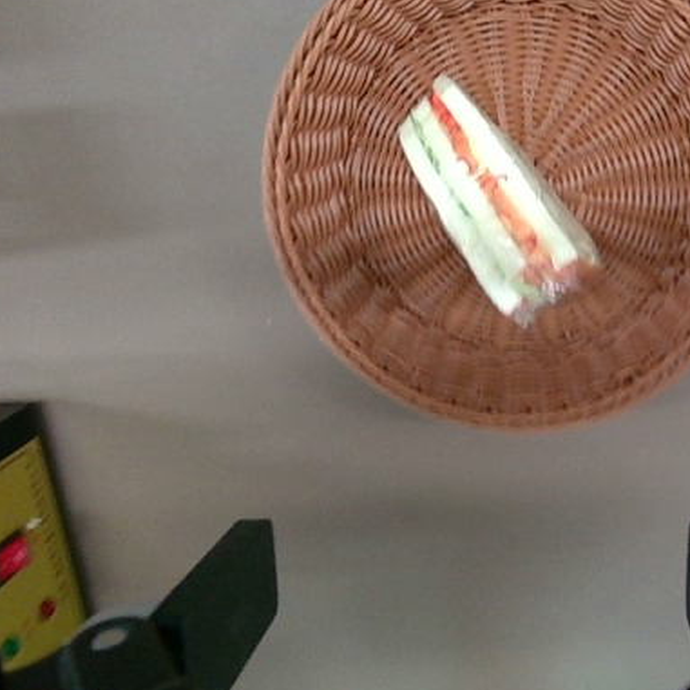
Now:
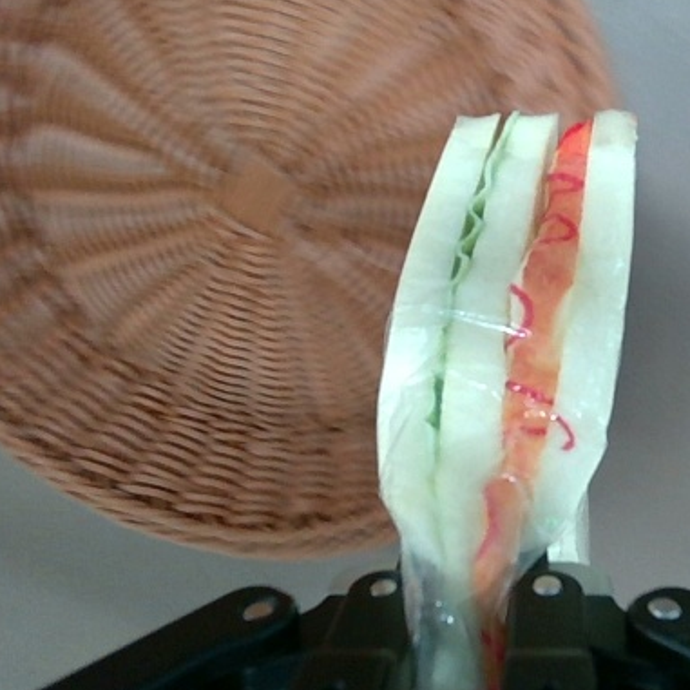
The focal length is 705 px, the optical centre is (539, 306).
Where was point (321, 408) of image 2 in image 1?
[599, 315]
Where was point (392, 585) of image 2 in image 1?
on the gripper
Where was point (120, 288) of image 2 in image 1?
[444, 292]
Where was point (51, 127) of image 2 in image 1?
[371, 206]
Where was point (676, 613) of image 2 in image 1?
on the gripper
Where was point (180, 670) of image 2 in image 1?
on the gripper
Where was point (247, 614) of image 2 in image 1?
on the gripper
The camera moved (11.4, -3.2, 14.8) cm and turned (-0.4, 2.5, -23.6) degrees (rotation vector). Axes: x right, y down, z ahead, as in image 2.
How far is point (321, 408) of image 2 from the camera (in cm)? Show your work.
Same point in image 1: (599, 315)
Lens distortion: small
With the camera's turn undone = (599, 315) rotated by (0.4, -2.5, 23.6) degrees = (561, 327)
Parallax in x = 561 - 321 = 240 px
Pixels from centre = 561 - 539 = 22 px
Depth = (focal length * move right - pixels from centre * move ahead) / parallax = (705 * 11.4 - 22 * 14.8) / 240 = (8037 - 325.6) / 240 = 7711.4 / 240 = 32.1 cm
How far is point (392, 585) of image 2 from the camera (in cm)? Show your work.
Same point in image 1: it moves with the camera, so can't triangulate
Depth by eye ~ 11.7 cm
